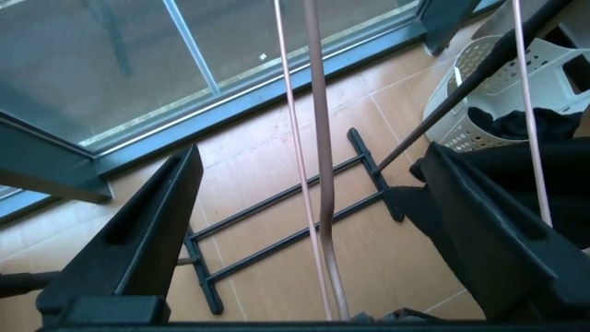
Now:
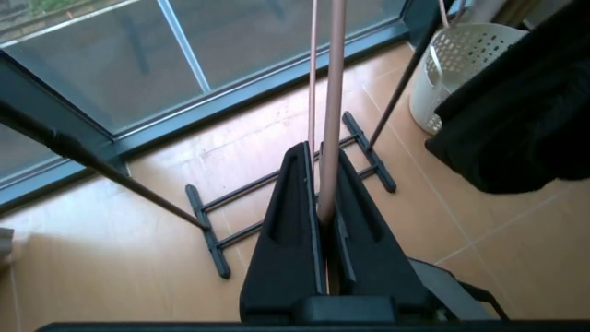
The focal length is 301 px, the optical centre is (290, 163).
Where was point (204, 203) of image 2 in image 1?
[194, 231]
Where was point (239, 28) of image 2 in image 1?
[231, 37]
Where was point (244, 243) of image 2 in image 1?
[237, 276]
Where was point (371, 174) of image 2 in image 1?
[378, 200]
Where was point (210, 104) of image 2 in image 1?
[201, 117]
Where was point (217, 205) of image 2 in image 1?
[208, 233]
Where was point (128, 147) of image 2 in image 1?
[111, 165]
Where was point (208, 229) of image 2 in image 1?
[199, 261]
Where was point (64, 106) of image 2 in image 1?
[30, 130]
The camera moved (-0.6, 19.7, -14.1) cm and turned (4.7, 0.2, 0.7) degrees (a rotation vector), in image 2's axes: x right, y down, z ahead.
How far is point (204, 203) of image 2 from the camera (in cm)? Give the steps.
In image 1: (194, 231)
Lens distortion: small
Corrected for the turn = (194, 231) rotated by (-4.7, -0.2, -0.7) degrees = (192, 259)
Parallax in y = 259 - 203 = 56 px
Pixels from centre = 259 - 163 = 96 px
Depth = (focal length * move down - pixels from centre * move ahead) / parallax = (301 * 19.7 - 96 * (-14.1)) / 56 = (5929.7 - (-1353.6)) / 56 = 7283.3 / 56 = 130.1 cm
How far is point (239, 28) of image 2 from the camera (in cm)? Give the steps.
In image 1: (231, 37)
Lens distortion: small
Corrected for the turn = (231, 37) rotated by (-4.7, -0.2, -0.7) degrees = (230, 66)
Parallax in y = 66 - 28 = 38 px
Pixels from centre = 66 - 163 = -97 px
Depth = (focal length * move down - pixels from centre * move ahead) / parallax = (301 * 19.7 - (-97) * (-14.1)) / 38 = (5929.7 - 1367.7) / 38 = 4562 / 38 = 120.1 cm
